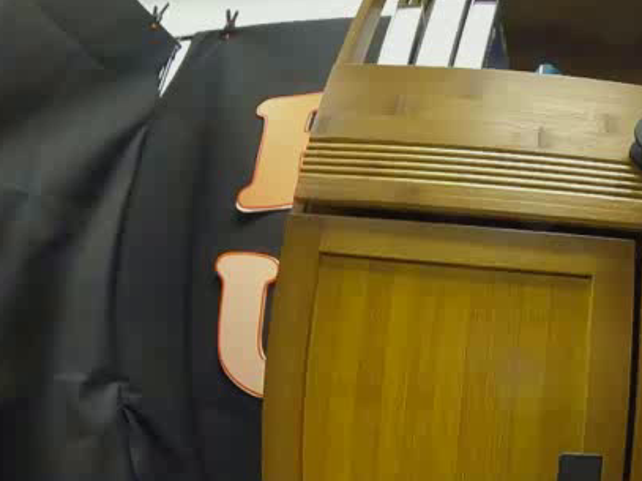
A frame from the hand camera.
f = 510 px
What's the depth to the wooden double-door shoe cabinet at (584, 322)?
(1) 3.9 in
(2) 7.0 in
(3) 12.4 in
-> (3) 12.4 in
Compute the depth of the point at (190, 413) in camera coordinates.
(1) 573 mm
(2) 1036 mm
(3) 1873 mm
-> (2) 1036 mm
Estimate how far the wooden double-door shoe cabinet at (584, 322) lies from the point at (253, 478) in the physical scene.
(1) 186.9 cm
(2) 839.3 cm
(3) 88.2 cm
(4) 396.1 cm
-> (3) 88.2 cm
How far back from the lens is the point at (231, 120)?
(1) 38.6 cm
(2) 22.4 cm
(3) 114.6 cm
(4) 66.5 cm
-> (3) 114.6 cm
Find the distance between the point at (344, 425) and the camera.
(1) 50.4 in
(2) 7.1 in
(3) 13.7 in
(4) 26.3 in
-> (3) 13.7 in
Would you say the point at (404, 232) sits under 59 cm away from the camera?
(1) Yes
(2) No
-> (1) Yes
